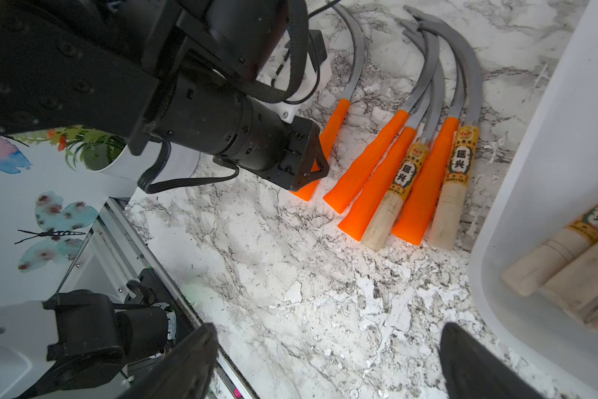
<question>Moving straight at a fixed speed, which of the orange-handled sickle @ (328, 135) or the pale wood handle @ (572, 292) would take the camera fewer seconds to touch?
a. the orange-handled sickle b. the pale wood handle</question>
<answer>b</answer>
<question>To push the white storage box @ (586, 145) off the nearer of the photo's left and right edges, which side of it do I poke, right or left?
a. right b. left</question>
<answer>b</answer>
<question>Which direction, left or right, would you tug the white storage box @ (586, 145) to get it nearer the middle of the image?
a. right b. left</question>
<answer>b</answer>
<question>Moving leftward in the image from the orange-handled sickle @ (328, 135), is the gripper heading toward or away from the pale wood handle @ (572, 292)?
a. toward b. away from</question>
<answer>b</answer>
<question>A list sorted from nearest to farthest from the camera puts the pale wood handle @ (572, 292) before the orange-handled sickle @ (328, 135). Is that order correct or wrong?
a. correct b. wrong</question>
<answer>a</answer>
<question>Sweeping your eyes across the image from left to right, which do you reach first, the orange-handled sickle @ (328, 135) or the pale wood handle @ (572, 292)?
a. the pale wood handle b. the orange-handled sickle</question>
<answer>b</answer>
